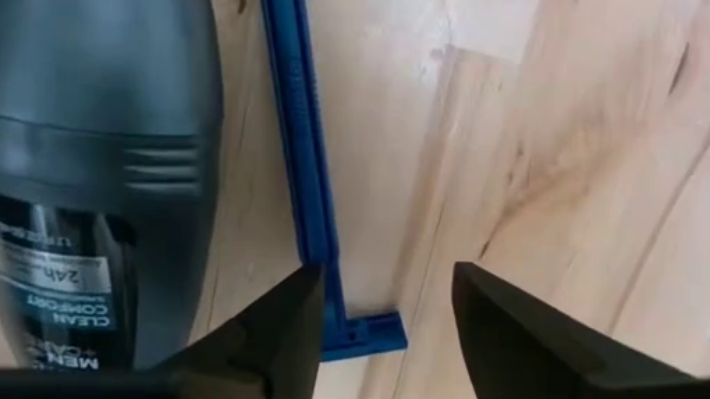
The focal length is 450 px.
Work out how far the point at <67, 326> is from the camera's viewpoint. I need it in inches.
around 3.3 inches
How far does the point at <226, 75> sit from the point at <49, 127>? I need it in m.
around 0.050 metres
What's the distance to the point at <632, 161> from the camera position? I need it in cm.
around 13.3 centimetres
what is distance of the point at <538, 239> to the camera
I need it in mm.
around 134 millimetres
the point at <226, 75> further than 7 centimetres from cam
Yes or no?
yes
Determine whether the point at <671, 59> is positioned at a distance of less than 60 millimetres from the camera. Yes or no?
no
